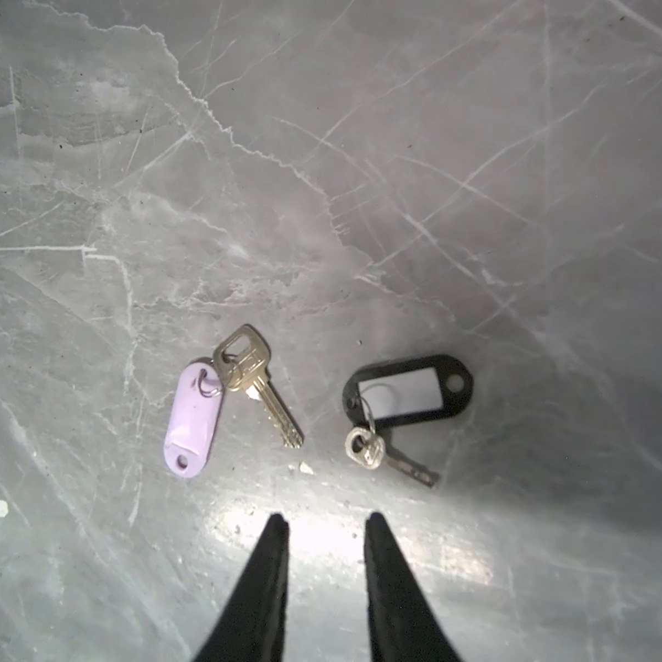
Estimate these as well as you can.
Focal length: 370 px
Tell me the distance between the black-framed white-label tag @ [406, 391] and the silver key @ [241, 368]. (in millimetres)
~69 millimetres.
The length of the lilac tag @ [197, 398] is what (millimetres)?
~49 millimetres.
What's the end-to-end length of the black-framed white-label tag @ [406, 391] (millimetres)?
~48 millimetres.
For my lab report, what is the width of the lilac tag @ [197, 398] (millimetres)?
~21 millimetres.
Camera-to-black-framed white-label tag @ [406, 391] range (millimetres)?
~139 millimetres.
